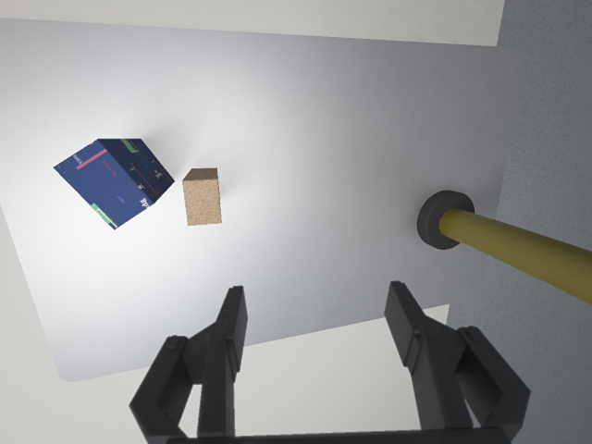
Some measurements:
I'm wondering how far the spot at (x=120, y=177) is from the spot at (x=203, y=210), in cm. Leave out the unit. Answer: 6.6
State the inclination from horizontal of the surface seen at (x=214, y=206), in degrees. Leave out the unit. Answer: 0
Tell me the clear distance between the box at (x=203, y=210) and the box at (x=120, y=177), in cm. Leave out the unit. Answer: 1.9
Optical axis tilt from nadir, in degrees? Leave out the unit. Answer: 22
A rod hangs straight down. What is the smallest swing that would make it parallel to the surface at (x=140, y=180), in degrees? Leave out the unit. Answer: 1
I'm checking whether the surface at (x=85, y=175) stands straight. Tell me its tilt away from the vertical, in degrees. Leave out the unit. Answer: 90
